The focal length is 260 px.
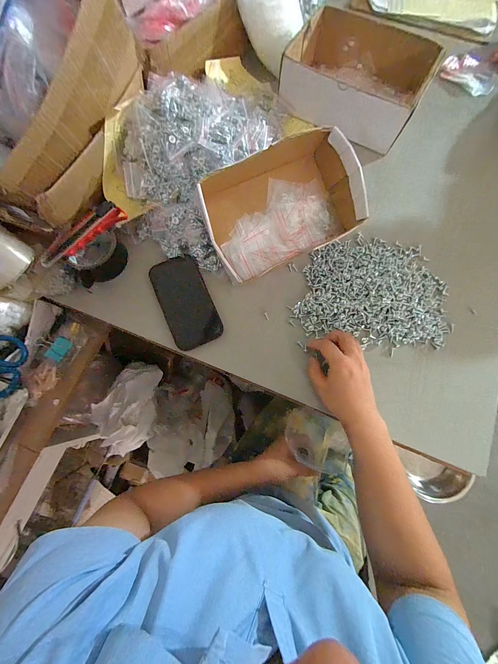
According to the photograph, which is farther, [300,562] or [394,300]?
[394,300]

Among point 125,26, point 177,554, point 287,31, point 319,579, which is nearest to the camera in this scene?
point 177,554

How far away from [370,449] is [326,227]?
1.194 feet

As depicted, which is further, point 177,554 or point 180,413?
point 180,413

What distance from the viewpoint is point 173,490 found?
0.402m

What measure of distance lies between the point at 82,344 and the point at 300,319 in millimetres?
422

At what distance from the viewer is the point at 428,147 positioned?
1.750 feet

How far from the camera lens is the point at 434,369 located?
1.380 feet

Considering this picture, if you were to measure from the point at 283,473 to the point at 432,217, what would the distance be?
54.4 cm

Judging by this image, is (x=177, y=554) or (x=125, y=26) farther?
(x=125, y=26)

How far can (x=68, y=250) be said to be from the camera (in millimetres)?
414

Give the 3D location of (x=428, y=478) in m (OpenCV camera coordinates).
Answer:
(0.602, 0.492, 0.883)

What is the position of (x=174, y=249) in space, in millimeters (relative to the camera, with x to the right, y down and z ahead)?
(-132, -145, 452)

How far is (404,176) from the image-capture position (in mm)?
521

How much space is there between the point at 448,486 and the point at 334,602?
0.898 meters

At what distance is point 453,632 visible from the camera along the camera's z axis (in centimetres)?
24.9

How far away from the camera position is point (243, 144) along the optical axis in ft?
1.431

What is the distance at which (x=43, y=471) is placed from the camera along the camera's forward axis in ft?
1.685

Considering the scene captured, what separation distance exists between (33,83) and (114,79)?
0.132m

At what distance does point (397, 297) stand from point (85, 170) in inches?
21.20

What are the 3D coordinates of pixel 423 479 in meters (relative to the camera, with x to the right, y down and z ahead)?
(0.587, 0.495, 0.883)

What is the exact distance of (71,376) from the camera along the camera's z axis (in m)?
0.502

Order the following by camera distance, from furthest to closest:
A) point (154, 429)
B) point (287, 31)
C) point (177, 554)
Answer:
1. point (154, 429)
2. point (287, 31)
3. point (177, 554)
